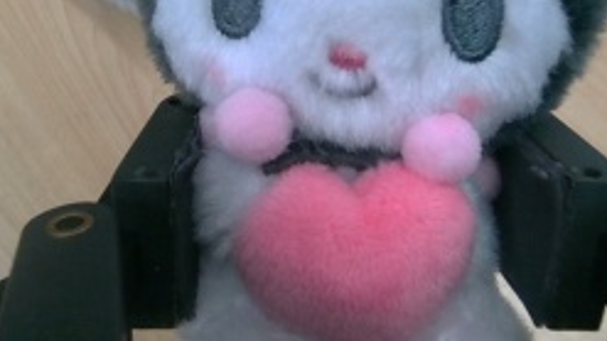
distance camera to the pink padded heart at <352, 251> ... 7 cm
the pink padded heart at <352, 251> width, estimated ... 3 cm
